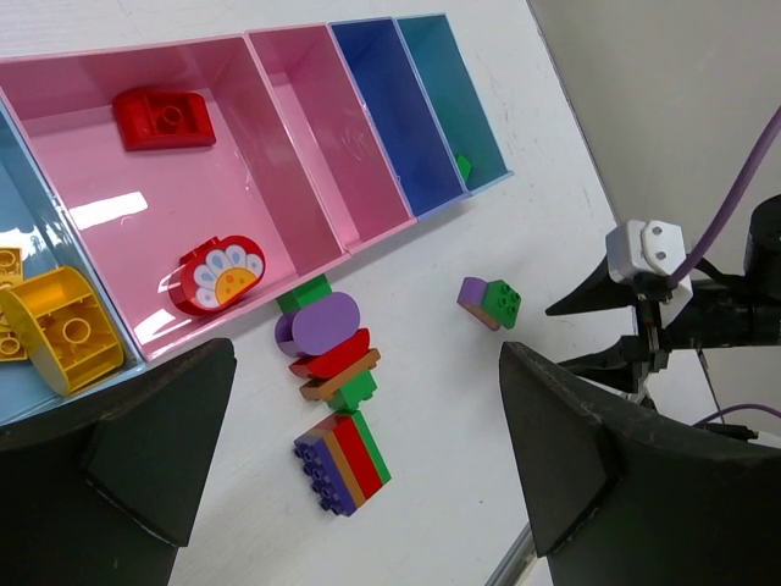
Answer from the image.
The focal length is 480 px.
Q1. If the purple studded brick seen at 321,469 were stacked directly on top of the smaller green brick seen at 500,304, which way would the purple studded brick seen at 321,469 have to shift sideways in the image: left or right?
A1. right

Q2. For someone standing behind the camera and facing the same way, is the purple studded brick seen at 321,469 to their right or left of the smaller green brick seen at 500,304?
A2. left

